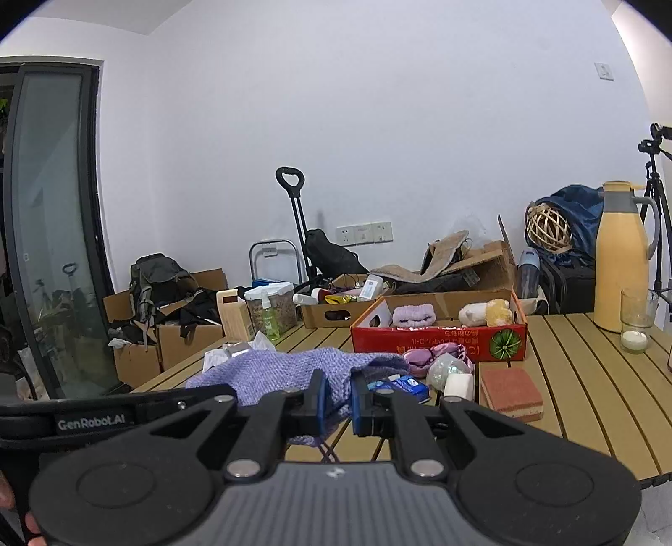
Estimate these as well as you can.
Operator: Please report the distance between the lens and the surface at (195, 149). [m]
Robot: 1.521 m.
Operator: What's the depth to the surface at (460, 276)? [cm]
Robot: 75.4 cm.
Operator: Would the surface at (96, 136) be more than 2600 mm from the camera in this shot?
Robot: No.
